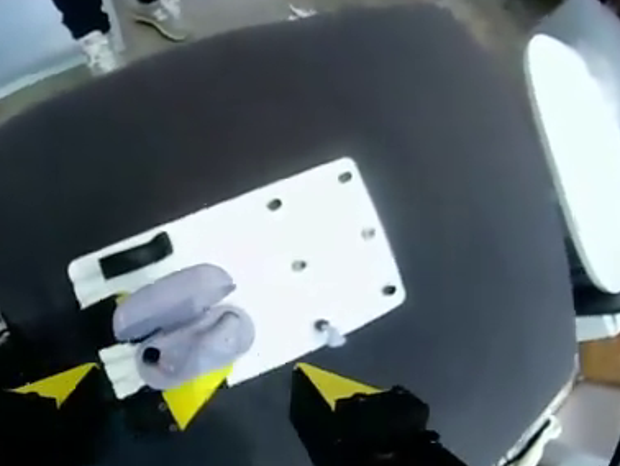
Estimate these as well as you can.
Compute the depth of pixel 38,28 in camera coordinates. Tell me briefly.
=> Pixel 38,28 sits about 86.5 centimetres away.
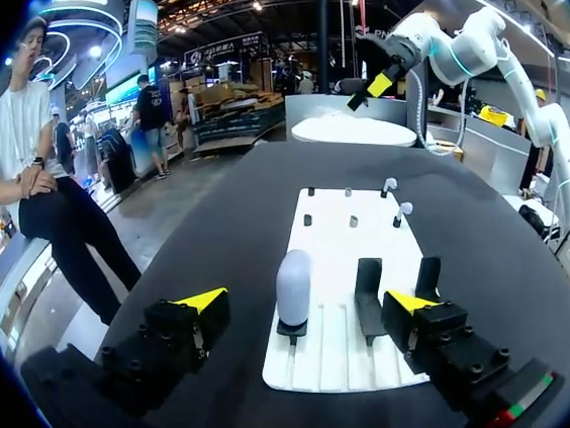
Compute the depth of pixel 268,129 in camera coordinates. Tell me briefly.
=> Pixel 268,129 sits about 291.5 centimetres away.
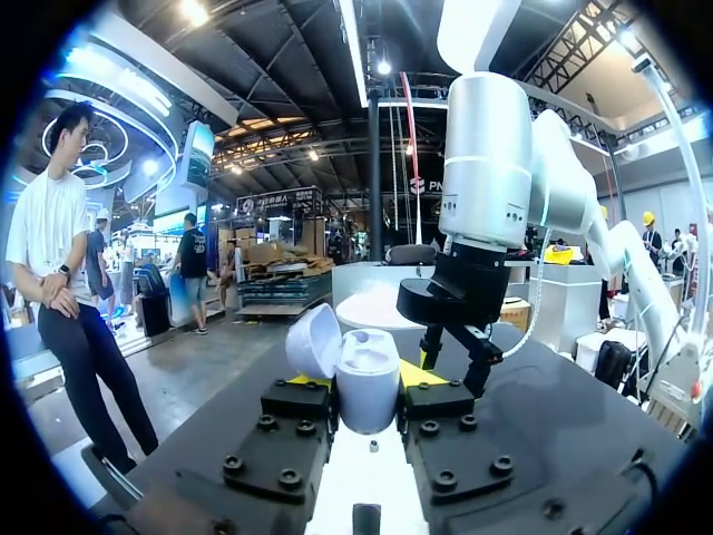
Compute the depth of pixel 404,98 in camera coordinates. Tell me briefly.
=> Pixel 404,98 sits about 256.9 centimetres away.
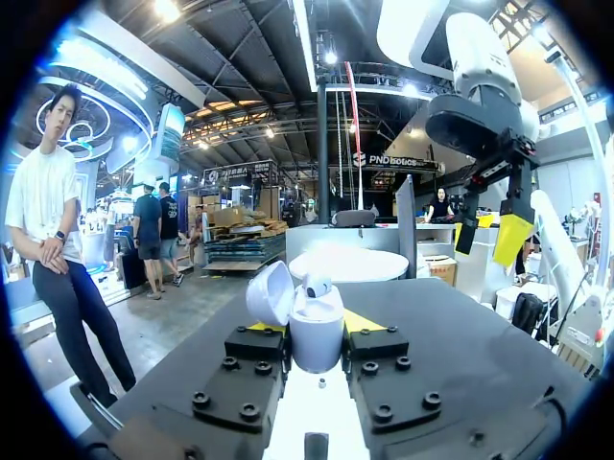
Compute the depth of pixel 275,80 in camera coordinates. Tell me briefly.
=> Pixel 275,80 sits about 341.4 centimetres away.
